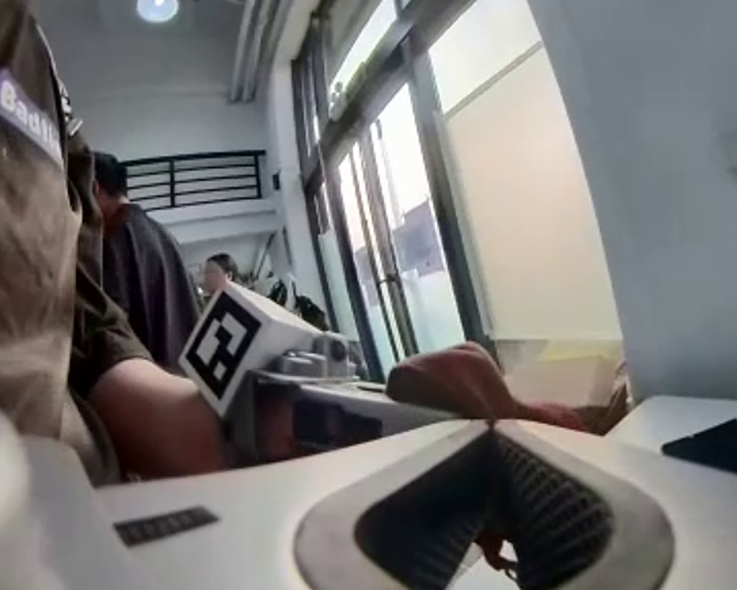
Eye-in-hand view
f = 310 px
Of the phone at pixel [721, 451] and the cloth at pixel [462, 381], which sits deeper in the scene?
phone
the point at [608, 309] or the point at [343, 216] nearer to camera
point at [608, 309]
The point at [274, 348] is how far from the camera in cm? A rough figure will do. Number only.
19
Which of the two, the point at [393, 83] or the point at [446, 401], is further from the camera?
point at [393, 83]
camera to the point at [265, 128] distance pls
Use cm. A rough figure will do. Number only.
456
Could you estimate how far the point at [616, 206] is from the camera in cm? A rough figure will do. Number only.
52
